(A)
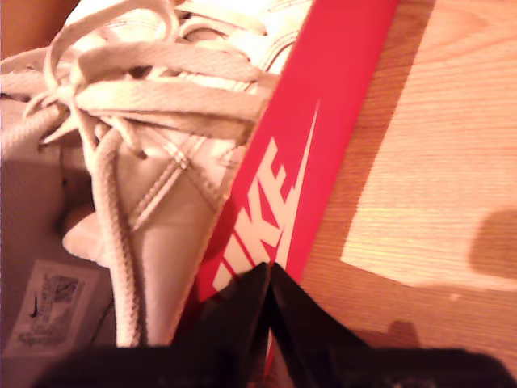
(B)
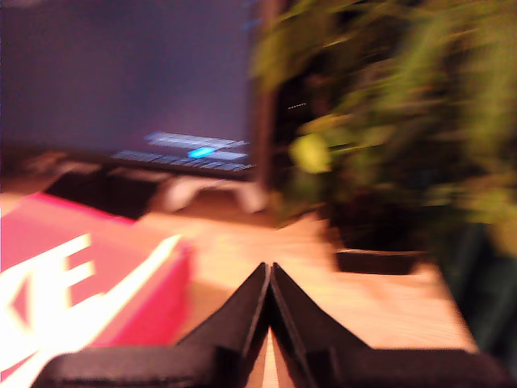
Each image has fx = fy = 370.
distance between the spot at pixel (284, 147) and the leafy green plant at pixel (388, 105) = 19.8 centimeters
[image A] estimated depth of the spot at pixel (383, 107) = 19.3 centimeters
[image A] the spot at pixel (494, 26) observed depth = 18.7 centimeters
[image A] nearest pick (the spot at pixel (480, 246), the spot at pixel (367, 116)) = the spot at pixel (480, 246)
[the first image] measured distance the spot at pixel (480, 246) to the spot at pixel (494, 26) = 11.5 centimeters
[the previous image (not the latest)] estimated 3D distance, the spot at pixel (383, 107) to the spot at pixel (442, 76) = 3.2 centimeters
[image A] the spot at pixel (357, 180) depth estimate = 18.5 centimeters
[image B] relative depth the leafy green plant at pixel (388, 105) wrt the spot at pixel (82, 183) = -27.8 centimeters
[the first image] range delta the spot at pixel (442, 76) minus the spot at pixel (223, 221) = 8.5 centimeters
